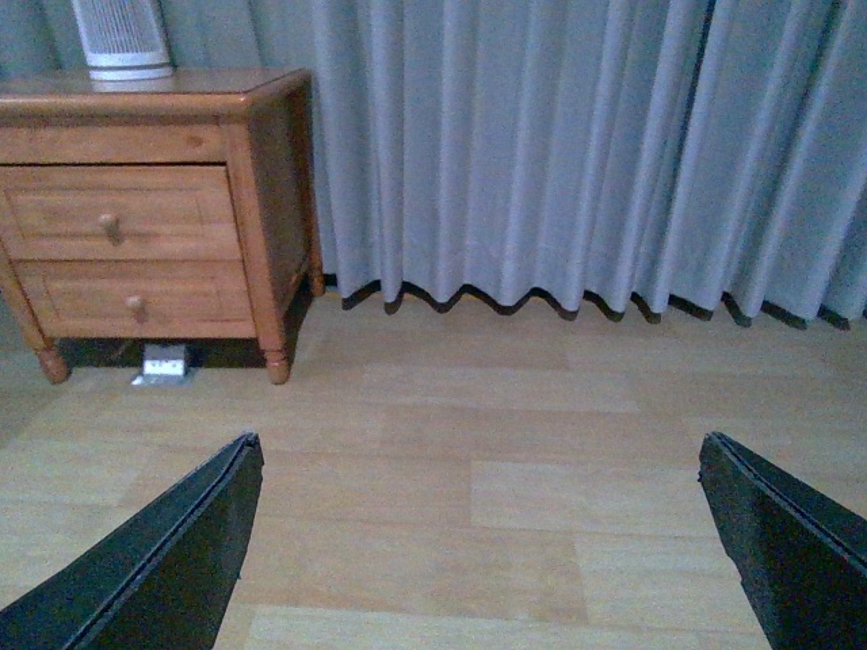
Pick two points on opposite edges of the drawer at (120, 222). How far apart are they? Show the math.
Real span ≈ 14.2 cm
Edge pixels: (120, 167), (120, 259)
Span in pixels = 259 - 167 = 92 px
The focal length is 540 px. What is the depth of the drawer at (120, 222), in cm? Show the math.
Depth = focal length * real span / span in pixels = 540 * 14.2 / 92 = 83.3 cm
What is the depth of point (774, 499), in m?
0.08
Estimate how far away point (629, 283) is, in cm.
111.5
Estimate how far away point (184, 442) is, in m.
0.89
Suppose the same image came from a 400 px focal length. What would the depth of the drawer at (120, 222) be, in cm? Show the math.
Depth = focal length * real span / span in pixels = 400 * 14.2 / 92 = 61.7 cm
